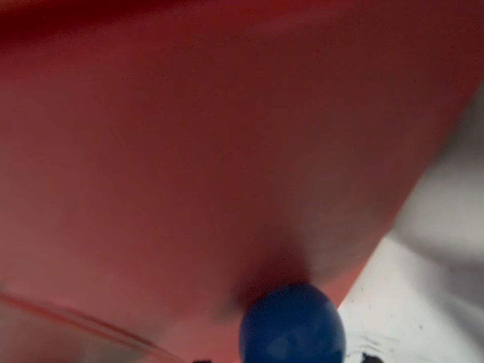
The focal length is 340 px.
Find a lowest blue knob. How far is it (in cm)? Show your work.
Position in the image: (291, 344)
Edges: (239, 341), (345, 341)
Size in the image = 345 - 239 = 106 px
Physical size ≈ 2.9 cm
Depth = focal length * physical size / size in the image = 340 * 2.9 / 106 = 9.3 cm
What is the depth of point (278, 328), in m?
0.088
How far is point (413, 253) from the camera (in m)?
0.097
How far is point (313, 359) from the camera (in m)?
0.087
